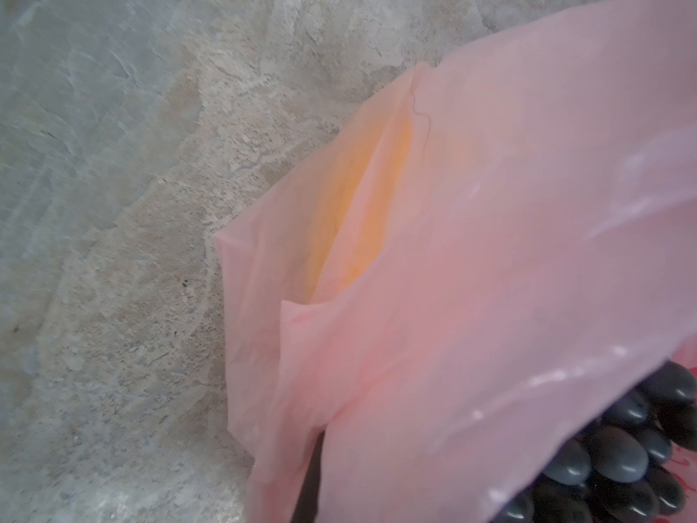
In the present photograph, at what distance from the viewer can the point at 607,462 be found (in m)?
0.123

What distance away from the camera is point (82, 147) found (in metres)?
0.109

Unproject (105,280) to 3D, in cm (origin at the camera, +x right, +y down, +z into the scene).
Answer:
(-9.3, 0.7, 10.7)

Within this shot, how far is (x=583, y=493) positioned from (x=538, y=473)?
0.080 feet

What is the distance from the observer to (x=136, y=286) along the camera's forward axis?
0.110 metres

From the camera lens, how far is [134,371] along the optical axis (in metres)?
0.106

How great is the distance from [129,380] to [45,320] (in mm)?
35

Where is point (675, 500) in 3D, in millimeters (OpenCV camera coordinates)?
(136, 93, 125)

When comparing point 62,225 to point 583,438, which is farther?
point 583,438

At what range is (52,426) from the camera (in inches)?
3.74

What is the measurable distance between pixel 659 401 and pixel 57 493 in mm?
245

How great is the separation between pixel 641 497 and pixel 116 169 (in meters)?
0.243

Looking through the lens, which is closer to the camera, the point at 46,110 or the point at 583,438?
the point at 46,110

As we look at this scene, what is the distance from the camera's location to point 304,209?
13.6 cm

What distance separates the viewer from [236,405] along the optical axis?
11.6cm

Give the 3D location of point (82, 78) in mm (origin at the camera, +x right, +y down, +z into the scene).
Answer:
(-104, -67, 112)

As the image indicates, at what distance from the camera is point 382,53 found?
165mm

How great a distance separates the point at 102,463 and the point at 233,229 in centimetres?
9.4

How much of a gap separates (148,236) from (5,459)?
83 millimetres

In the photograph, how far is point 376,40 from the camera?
0.541 feet
